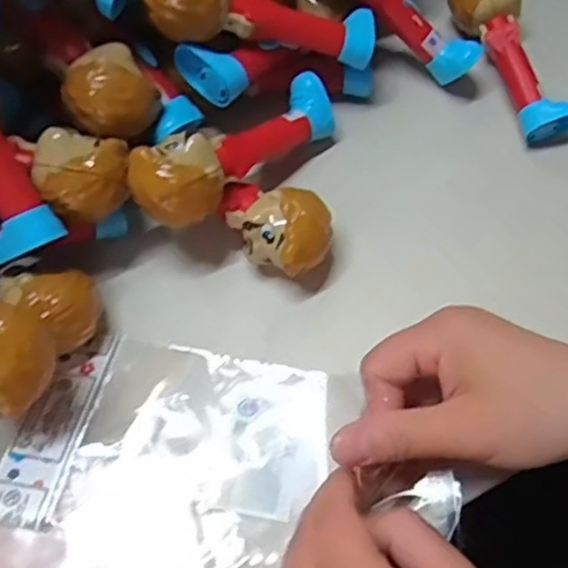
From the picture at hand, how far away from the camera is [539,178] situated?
0.408 meters

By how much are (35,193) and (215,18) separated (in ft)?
0.412

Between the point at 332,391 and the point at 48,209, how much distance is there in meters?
0.162

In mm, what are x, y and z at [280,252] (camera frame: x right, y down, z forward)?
(0, -16, 351)

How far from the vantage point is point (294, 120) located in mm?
390

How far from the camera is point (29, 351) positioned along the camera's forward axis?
0.312 meters

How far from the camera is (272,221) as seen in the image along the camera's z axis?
0.353 meters

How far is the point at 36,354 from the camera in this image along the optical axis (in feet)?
1.040

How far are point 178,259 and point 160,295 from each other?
2.2 centimetres

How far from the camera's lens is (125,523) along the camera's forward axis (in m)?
0.336

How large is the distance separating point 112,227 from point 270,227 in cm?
9.1

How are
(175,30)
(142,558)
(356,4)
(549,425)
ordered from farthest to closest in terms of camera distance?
(356,4) → (175,30) → (142,558) → (549,425)

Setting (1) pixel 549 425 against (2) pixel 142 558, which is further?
(2) pixel 142 558

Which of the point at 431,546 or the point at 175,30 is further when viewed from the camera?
the point at 175,30

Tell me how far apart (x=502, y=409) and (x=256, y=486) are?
13.1 cm

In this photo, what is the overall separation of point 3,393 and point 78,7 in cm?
20.0

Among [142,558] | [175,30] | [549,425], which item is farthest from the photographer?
[175,30]

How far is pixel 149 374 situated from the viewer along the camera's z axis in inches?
14.39

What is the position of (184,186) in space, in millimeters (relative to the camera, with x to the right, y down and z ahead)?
(-45, -47, 343)

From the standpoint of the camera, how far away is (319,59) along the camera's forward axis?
1.330ft

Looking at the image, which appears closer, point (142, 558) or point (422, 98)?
point (142, 558)

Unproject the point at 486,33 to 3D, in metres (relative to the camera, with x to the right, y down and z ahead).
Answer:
(0.128, -0.158, 0.412)

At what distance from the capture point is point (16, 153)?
1.156 feet
